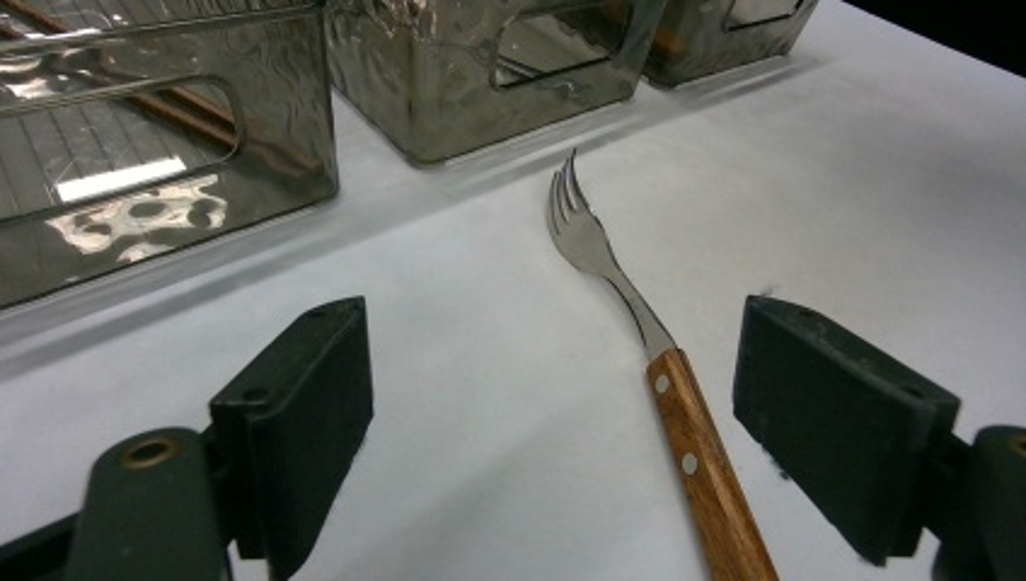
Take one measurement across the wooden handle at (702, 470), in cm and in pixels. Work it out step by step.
Physical span ≈ 1.4 cm
Endpoints: (680, 479), (726, 462)
Span in the image = √((726 - 680)² + (479 - 462)²) = 49 px
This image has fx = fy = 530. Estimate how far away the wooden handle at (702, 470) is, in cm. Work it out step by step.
Distance from the camera = focal length · physical span / span in the image = 530 · 1.4 / 49 = 15.1 cm
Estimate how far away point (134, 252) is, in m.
0.171
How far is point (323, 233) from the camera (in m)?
0.201
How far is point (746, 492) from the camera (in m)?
0.157
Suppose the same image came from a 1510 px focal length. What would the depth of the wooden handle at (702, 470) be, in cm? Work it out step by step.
Distance from the camera = focal length · physical span / span in the image = 1510 · 1.4 / 49 = 43.1 cm
